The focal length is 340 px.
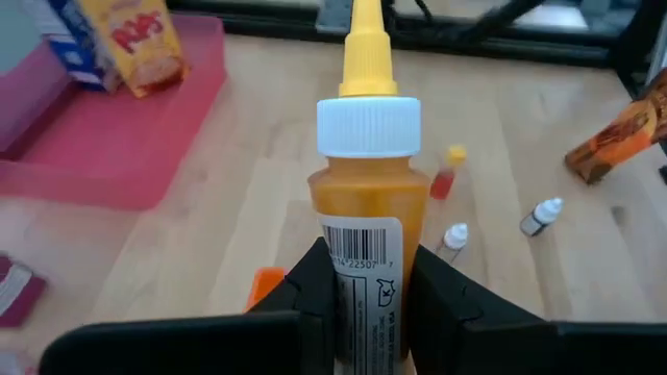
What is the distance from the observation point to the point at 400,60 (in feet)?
1.586

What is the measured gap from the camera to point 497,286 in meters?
0.294

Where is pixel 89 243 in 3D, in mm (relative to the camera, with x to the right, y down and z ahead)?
(-228, 48, 309)

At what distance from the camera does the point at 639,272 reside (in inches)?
11.99

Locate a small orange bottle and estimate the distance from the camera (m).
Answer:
(367, 198), 0.079 m

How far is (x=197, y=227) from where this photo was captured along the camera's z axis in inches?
12.64

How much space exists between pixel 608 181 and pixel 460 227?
0.216m

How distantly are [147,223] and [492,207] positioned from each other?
341 millimetres

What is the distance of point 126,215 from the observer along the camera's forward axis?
327 millimetres

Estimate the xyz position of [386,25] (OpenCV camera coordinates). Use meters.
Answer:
(0.073, -0.243, 0.492)

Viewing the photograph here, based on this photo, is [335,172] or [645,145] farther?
[645,145]

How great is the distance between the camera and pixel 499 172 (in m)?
0.369

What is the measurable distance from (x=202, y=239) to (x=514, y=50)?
0.485 metres

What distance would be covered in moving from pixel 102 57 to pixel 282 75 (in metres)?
0.213

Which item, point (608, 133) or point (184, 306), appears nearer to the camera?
point (184, 306)

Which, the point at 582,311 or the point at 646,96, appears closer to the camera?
the point at 582,311

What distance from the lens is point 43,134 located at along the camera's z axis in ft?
1.253

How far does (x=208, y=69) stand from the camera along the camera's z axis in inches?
15.46
